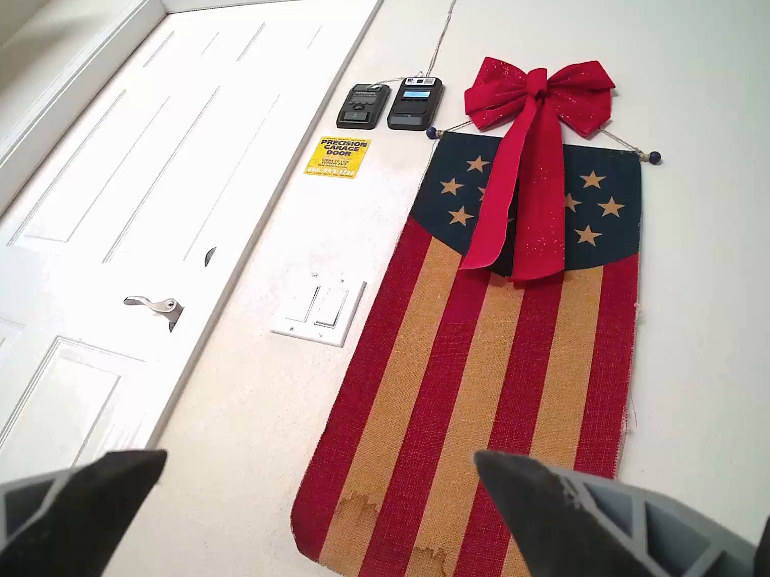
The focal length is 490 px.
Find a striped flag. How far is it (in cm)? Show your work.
Location: (470, 361)
Endpoints: (358, 344), (624, 409)
Size in pixels = √((624 − 358)² + (409 − 344)²) = 274 px
Actual size ≈ 33.4 cm
Distance = focal length × actual size ÷ size in pixels = 490 × 33.4 ÷ 274 = 59.7 cm
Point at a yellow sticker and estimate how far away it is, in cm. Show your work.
Location: (336, 156)
Endpoints: (312, 154), (363, 159)
Size in pixels = √((363 − 312)² + (159 − 154)²) = 51 px
Actual size ≈ 9.8 cm
Distance = focal length × actual size ÷ size in pixels = 490 × 9.8 ÷ 51 = 94.2 cm
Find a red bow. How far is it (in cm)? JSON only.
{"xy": [574, 97], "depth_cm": 79.7}
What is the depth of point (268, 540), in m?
0.581
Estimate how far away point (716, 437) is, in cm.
51.3
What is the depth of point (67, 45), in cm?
146.9
